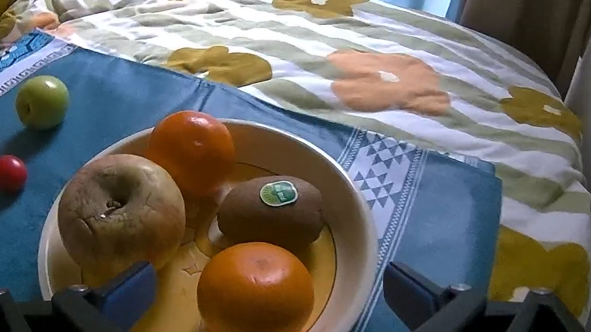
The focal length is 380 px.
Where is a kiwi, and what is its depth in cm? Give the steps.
Pixel: (291, 224)
Opposite edges: (222, 203), (323, 218)
Apparent size = √((323 - 222)² + (218 - 203)²) = 102 px
True size ≈ 6.0 cm
Depth = focal length × true size / apparent size = 380 × 6.0 / 102 = 22.4 cm
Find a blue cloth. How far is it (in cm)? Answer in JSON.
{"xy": [443, 211], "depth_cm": 26.1}
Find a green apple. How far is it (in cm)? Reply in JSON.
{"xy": [43, 97], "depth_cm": 29.9}
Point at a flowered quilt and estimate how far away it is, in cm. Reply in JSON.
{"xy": [420, 79], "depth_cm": 77.2}
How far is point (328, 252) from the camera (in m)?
0.231
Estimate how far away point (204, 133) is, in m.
0.241
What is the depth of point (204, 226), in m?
0.245
